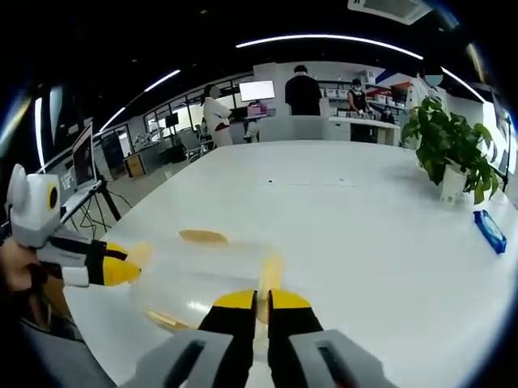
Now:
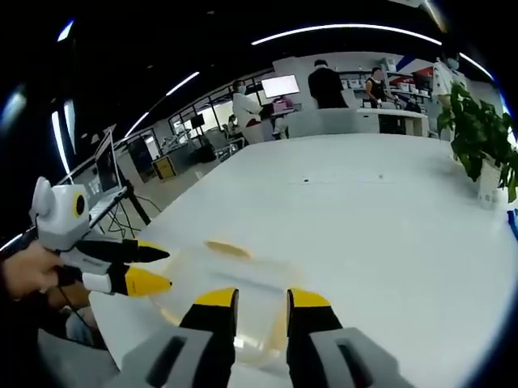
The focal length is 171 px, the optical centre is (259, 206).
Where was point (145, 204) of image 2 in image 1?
[117, 200]
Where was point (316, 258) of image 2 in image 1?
[283, 247]
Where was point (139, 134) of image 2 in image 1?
[113, 129]
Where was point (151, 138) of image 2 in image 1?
[125, 134]
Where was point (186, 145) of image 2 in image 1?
[158, 144]
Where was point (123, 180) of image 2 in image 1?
[98, 174]
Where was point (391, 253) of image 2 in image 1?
[352, 244]
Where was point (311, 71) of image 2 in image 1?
[289, 78]
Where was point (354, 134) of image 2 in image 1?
[325, 141]
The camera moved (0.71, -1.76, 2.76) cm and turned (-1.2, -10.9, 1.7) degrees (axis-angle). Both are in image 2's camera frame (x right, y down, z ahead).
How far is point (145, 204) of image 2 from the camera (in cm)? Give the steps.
Match in image 1: (117, 200)
Lens distortion: too large to triangulate
Estimated depth ~ 300.6 cm
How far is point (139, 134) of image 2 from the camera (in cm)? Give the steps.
Match in image 1: (113, 129)
Lens distortion: too large to triangulate
Estimated depth ~ 447.2 cm
